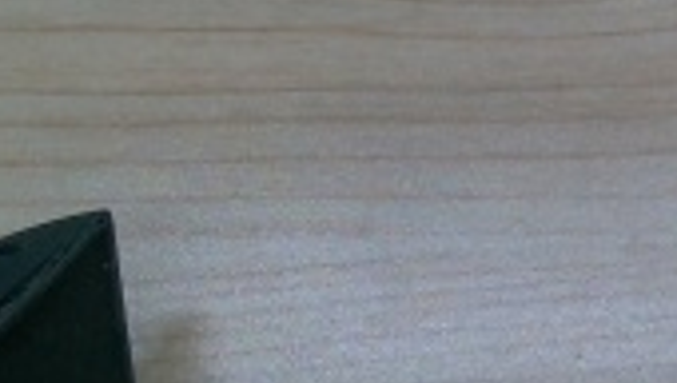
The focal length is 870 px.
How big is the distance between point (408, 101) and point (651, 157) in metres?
0.032

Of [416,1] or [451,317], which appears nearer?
[451,317]

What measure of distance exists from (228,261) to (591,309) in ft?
0.141

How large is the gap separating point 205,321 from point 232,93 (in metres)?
0.031

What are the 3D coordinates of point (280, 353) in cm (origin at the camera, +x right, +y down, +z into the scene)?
(-0.6, 1.8, 10.0)

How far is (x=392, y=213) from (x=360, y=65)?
0.022 meters

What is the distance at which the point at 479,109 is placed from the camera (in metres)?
0.110

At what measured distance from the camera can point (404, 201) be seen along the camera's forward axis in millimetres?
106

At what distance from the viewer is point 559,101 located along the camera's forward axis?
0.359ft

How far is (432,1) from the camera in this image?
119 millimetres

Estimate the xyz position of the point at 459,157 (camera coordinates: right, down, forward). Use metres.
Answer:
(0.015, -0.004, 0.108)

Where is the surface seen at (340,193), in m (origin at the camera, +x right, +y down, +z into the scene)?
(0.001, 0.000, 0.108)

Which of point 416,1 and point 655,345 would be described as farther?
point 416,1

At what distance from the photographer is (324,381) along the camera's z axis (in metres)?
0.098

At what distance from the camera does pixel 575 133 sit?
0.351 ft

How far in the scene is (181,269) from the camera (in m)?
0.107

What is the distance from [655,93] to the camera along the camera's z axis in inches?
4.24

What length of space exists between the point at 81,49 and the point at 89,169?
1.9 centimetres

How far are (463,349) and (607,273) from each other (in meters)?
0.019

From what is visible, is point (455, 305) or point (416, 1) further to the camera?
point (416, 1)

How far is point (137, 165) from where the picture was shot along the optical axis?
0.374ft
